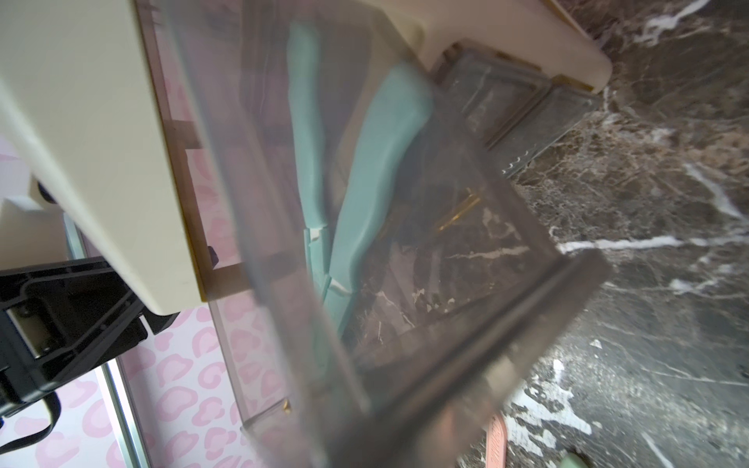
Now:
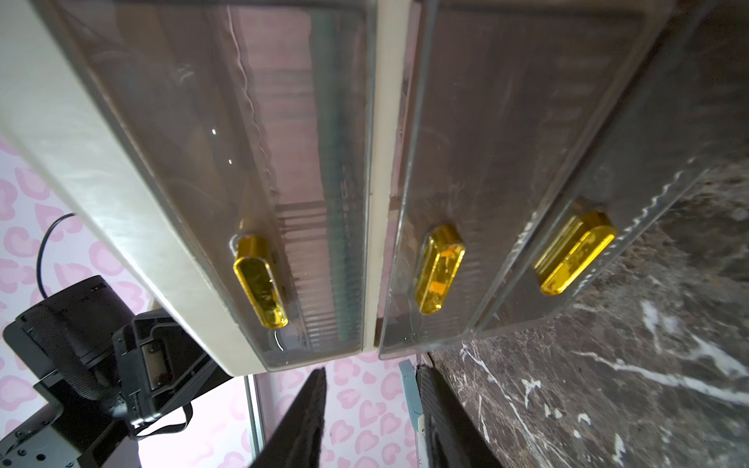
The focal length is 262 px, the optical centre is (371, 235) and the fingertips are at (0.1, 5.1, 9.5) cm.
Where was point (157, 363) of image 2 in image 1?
[36, 328]
